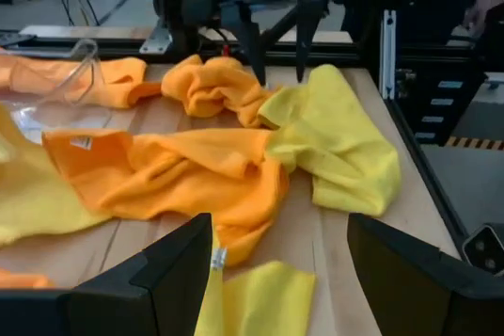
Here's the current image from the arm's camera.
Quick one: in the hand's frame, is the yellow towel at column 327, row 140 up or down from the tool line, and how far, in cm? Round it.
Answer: 4 centimeters down
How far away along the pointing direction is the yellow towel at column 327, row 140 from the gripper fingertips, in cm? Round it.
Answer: 27 centimeters
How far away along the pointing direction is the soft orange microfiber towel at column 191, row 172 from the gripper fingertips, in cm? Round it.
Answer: 25 centimeters
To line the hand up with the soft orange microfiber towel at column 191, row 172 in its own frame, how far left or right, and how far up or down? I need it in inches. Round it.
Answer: 3 inches left, then 3 inches down
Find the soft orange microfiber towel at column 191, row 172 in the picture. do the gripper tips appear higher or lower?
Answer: lower
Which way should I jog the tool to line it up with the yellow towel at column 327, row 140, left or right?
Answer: right
